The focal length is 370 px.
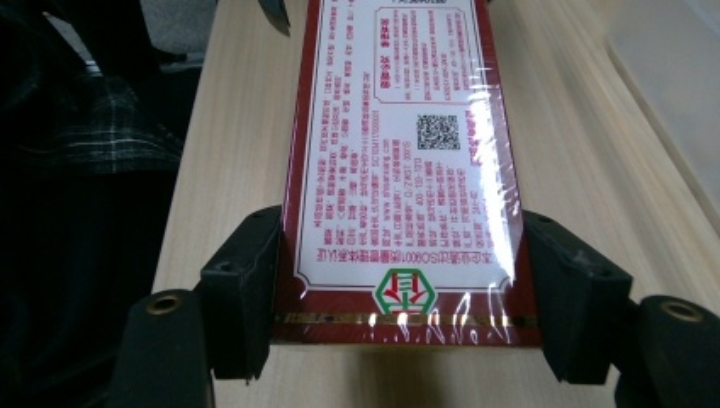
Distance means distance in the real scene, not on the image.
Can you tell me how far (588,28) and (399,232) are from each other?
0.700 ft

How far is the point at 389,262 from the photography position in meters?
0.076

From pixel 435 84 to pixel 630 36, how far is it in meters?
0.160

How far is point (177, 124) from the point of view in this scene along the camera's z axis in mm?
264

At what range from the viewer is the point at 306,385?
128mm

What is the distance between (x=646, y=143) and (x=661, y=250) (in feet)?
0.180

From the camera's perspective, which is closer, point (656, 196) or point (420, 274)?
point (420, 274)

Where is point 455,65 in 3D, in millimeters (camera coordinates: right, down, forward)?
(25, -35, 94)

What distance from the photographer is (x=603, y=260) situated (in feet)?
0.212

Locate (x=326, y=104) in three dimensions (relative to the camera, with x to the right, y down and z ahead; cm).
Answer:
(-0.8, -2.4, 9.0)

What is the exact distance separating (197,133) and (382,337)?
15.8 cm

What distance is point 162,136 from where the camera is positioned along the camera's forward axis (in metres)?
0.238

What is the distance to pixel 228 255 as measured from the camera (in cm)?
6.7

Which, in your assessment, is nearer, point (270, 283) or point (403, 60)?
point (270, 283)

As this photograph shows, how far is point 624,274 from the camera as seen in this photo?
6.0cm

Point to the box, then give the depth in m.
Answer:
[399,179], 0.083 m

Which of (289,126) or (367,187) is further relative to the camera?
(289,126)

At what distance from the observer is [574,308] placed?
0.209 feet
